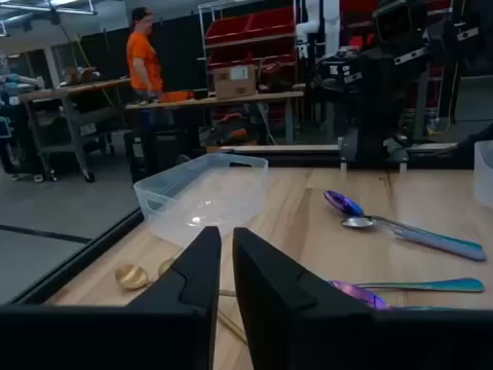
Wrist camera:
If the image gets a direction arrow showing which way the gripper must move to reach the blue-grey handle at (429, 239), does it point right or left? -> right
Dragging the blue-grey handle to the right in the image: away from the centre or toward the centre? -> away from the centre
